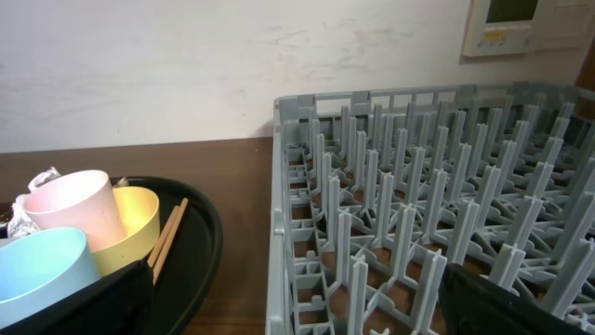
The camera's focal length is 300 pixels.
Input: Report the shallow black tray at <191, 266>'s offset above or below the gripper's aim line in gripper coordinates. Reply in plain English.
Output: For the arm to point straight at the shallow black tray at <191, 266>, its up/down shift in the end effector's frame is 0.160 m down.
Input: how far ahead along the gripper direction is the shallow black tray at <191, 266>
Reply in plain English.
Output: Measured along the approach axis, the fingertips are short of the shallow black tray by 0.176 m.
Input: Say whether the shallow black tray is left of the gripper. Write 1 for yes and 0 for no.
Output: 1
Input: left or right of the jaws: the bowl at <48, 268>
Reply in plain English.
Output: To reach the bowl at <48, 268>, the hand has to go left.
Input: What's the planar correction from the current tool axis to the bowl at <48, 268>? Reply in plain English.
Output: In the tool frame, pointing the fingers straight at the bowl at <48, 268> calls for a shift of 0.212 m left and 0.115 m down.
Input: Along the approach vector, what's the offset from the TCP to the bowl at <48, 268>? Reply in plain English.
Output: Along where the gripper points, the separation between its tips and the bowl at <48, 268> is 0.124 m.
